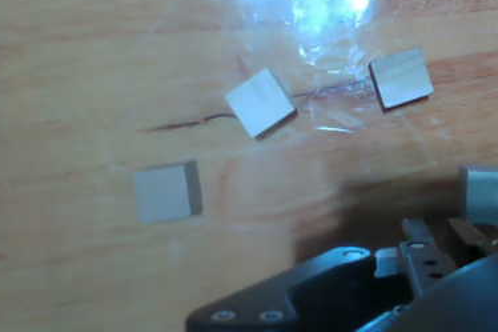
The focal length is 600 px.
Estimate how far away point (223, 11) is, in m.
0.372
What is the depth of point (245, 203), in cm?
37.4
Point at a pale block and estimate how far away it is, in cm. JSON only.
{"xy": [169, 199], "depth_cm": 34.3}
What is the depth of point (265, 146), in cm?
37.4
